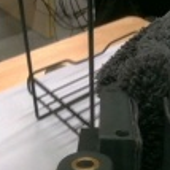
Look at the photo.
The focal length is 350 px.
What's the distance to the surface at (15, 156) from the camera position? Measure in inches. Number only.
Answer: 15.0
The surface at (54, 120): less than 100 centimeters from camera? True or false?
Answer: True
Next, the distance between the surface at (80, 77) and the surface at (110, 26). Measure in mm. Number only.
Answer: 207
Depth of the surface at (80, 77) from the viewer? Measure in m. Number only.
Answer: 0.502
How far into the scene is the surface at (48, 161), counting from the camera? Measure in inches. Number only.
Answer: 14.7
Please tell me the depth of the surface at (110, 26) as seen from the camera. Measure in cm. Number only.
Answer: 67.2
